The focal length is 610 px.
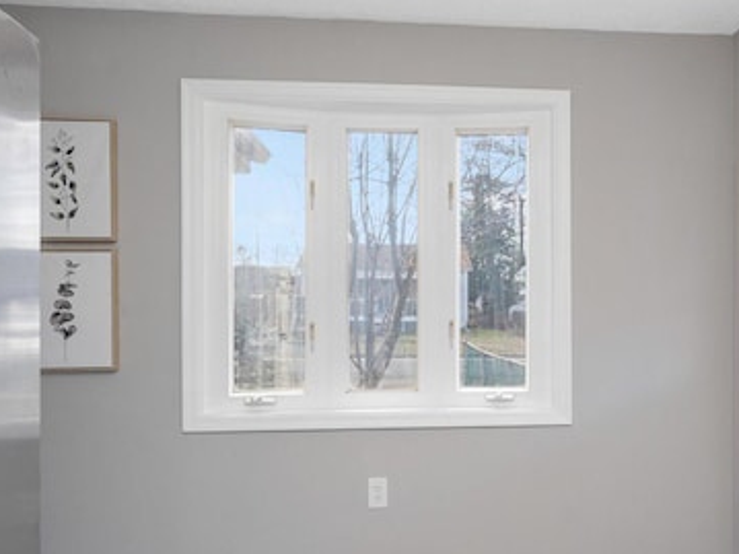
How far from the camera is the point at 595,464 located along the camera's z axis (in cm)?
244

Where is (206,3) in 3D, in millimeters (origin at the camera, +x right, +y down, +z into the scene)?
(-609, -1058, 2520)

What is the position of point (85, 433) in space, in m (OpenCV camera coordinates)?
(-1.11, 0.63, 2.56)

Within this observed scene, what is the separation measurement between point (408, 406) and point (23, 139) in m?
1.88

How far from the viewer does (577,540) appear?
7.96 feet

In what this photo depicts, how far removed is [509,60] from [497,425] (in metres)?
1.53

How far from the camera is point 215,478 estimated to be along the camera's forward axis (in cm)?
253

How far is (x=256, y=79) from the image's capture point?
260 centimetres

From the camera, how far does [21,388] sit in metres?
1.01

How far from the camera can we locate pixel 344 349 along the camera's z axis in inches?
104

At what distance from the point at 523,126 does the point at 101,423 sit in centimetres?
213

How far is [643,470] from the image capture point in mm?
2422

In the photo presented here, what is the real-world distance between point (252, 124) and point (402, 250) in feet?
2.73

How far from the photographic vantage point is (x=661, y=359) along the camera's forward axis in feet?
8.01

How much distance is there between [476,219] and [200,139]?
1187 millimetres

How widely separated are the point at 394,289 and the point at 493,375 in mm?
577

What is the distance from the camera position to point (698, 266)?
2.45 metres

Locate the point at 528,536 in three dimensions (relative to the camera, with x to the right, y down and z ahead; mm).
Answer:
(672, 1092, 2441)
